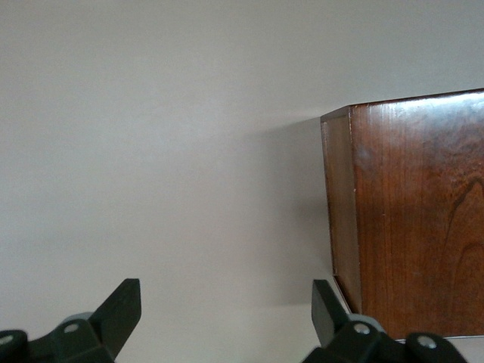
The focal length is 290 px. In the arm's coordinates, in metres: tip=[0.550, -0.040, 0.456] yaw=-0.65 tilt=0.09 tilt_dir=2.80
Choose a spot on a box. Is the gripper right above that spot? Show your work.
Box: pixel (408, 220)
Going straight down, the gripper lands at: (258, 188)
Offset right in the picture: about 0.213 m
Offset up in the picture: about -0.018 m
Picture right, in the arm's axes = (cos(yaw), sin(yaw)) = (cos(-0.65), sin(-0.65)) = (0.796, -0.605)
Picture up, in the arm's axes = (-sin(yaw), cos(yaw)) = (0.605, 0.796)
Move = offset right * picture right + offset up * picture up = 0.213 * (0.796, -0.605) + (-0.018) * (0.605, 0.796) = (0.159, -0.143) m
New position = tip + move = (0.550, -0.040) + (0.159, -0.143) = (0.709, -0.183) m
Length of the move = sqrt(0.159^2 + (-0.143)^2) = 0.214 m
Lined up (within 0.02 m)? 0.214 >= 0.02, so no
